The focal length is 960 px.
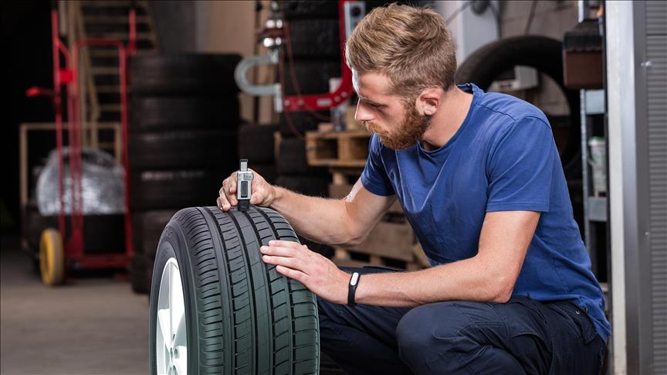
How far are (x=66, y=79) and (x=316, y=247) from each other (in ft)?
13.8

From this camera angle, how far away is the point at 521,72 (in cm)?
471

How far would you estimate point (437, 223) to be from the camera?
2129mm

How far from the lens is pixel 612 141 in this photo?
188cm

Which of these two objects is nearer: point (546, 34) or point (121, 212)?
point (546, 34)

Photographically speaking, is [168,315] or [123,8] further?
[123,8]

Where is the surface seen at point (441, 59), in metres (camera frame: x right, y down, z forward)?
(0.22, -0.27, 2.00)

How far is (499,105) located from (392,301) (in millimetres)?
484

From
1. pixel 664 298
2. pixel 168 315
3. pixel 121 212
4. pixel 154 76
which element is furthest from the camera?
pixel 121 212

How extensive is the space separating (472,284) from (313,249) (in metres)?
0.73

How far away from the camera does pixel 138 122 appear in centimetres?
596

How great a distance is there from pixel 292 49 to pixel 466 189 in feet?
9.87

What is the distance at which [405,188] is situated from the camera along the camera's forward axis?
2.21 metres

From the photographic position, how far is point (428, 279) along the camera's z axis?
197 cm

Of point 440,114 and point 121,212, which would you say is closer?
point 440,114

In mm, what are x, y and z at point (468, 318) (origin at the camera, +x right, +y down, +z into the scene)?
(276, 265, 1954)

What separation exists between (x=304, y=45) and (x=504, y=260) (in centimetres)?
316

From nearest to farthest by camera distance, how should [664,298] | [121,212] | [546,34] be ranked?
[664,298]
[546,34]
[121,212]

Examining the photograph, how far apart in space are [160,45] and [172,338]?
7.72 m

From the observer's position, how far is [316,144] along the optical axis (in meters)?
4.67

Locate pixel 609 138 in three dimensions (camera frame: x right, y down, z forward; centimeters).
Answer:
(54, -10, 190)

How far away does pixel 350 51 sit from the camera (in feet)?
6.76

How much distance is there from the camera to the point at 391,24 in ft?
6.55
